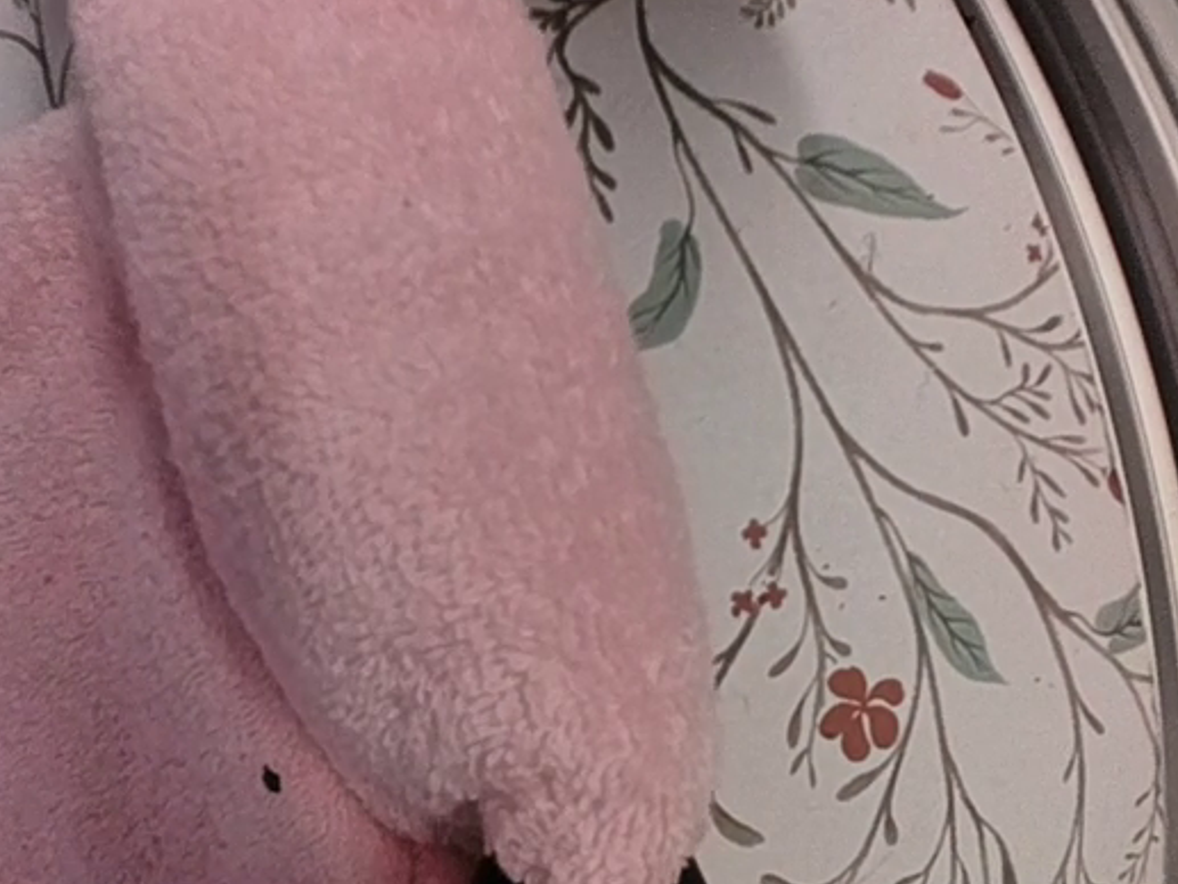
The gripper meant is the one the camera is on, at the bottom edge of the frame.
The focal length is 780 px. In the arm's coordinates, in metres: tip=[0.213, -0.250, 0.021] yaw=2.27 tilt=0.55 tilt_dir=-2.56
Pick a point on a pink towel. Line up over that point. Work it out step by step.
Pink towel: at (281, 575)
Going straight down, the gripper lands at: (580, 802)
Gap right in the picture ~ -0.035 m
Gap up in the picture ~ 0.038 m
Picture right, in the arm's axes = (cos(yaw), sin(yaw)) = (cos(2.27), sin(2.27)) = (-0.644, 0.765)
Picture up, in the arm's axes = (-sin(yaw), cos(yaw)) = (-0.765, -0.644)
Move = gap right * picture right + gap up * picture up = -0.035 * (-0.644, 0.765) + 0.038 * (-0.765, -0.644) = (-0.007, -0.051) m
Goal = tip + move = (0.213, -0.250) + (-0.007, -0.051) = (0.206, -0.301) m
Length of the move = sqrt((-0.007)**2 + (-0.051)**2) = 0.051 m
Already lined up (within 0.02 m)? 0.051 >= 0.02, so no
